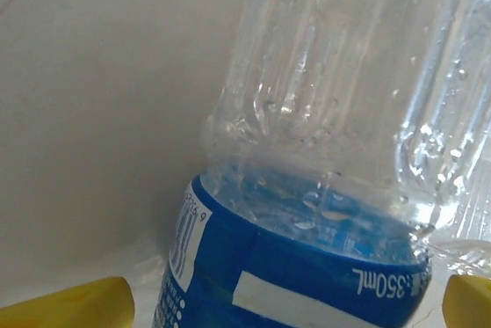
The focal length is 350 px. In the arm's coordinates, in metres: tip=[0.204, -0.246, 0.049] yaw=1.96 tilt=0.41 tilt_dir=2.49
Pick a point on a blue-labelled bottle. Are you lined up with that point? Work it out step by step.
Blue-labelled bottle: pixel (290, 307)
Where the gripper would land: (287, 294)
Gap right in the image ≈ -0.008 m
Gap up in the image ≈ 0.013 m (measured parallel to the ground, though from here the point appears below the landing spot)
Image right, in the arm's axes = (cos(yaw), sin(yaw)) = (cos(1.96), sin(1.96)) = (-0.379, 0.925)
Image up, in the arm's axes = (-sin(yaw), cos(yaw)) = (-0.925, -0.379)
Move = gap right × image right + gap up × image up = -0.008 × (-0.379, 0.925) + 0.013 × (-0.925, -0.379) = (-0.009, -0.012) m
Goal = tip + move = (0.204, -0.246) + (-0.009, -0.012) = (0.195, -0.258) m
Distance to move = √((-0.009)² + (-0.012)²) = 0.015 m
Lined up (within 0.02 m)? 0.015 < 0.02, so yes
